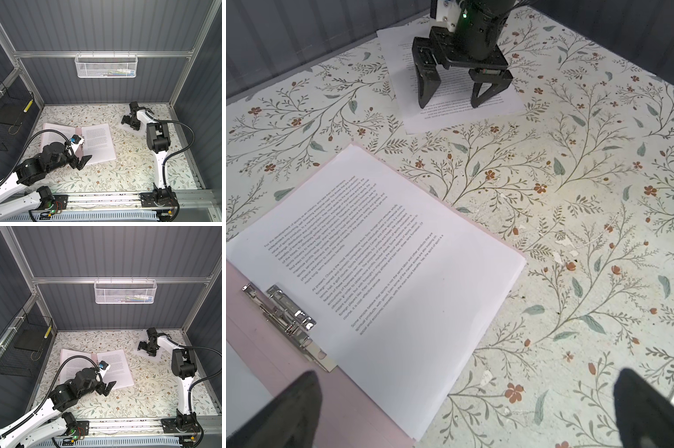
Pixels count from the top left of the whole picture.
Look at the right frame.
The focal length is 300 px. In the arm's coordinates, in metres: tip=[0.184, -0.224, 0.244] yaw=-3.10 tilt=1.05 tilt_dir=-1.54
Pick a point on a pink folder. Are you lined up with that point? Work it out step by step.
Pink folder: pixel (226, 293)
Going straight down, the gripper lands at: (459, 413)
Offset right in the picture ≈ -0.263 m
Offset up in the picture ≈ 0.110 m
Picture right, in the arm's axes = (cos(yaw), sin(yaw)) = (cos(-3.10), sin(-3.10)) = (-0.999, -0.042)
Picture up, in the arm's axes = (-sin(yaw), cos(yaw)) = (0.042, -0.999)
Move = offset right × picture right + offset up × picture up = -0.263 × (-0.999, -0.042) + 0.110 × (0.042, -0.999) = (0.267, -0.099) m
Goal = tip + move = (0.184, -0.224) + (0.267, -0.099) = (0.451, -0.323) m
Length of the move = √(0.267² + (-0.099)²) = 0.285 m
Lined up (within 0.02 m)? 0.285 ≥ 0.02, so no
